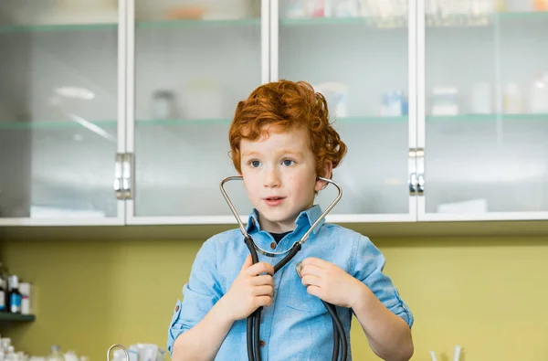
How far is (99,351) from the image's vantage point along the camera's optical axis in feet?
8.93

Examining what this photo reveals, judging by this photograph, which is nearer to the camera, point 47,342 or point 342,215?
point 342,215

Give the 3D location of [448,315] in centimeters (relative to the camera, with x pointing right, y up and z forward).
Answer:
(58, -44, 262)

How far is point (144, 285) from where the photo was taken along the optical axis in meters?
2.73

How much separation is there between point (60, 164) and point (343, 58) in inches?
37.2

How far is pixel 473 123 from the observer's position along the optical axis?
2.38 metres

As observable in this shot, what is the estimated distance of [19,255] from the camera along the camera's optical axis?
9.18ft

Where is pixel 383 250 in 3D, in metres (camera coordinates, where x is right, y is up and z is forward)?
(0.36, -0.23, 2.65)

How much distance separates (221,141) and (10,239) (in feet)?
2.95

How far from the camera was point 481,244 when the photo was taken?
2.63 meters

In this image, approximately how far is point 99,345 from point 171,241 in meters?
0.43

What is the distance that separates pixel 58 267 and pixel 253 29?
1083mm

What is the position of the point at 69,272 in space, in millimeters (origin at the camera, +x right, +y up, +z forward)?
(-712, -322, 2779)

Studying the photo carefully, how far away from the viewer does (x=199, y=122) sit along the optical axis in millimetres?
2463

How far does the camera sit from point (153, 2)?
2.52m

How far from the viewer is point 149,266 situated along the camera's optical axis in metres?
2.73

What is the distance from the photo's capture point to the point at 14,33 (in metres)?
2.58

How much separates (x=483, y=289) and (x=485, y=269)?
7cm

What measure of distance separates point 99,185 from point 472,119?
1.15 m
